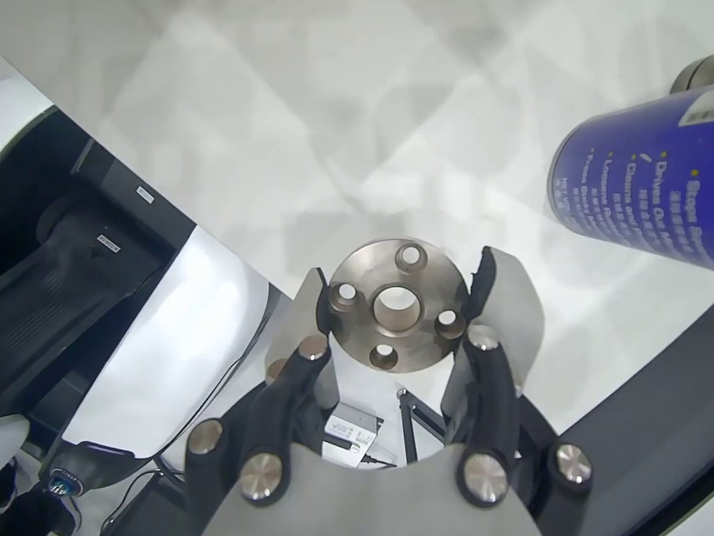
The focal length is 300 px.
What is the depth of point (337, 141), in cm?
15.1
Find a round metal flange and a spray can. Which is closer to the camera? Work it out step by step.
Round metal flange: at (381, 309), depth ~ 11.6 cm
Spray can: at (690, 177), depth ~ 8.0 cm
Comparison: 8.0 < 11.6
Closer to the camera: spray can
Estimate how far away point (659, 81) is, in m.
0.141
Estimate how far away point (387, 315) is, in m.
0.114
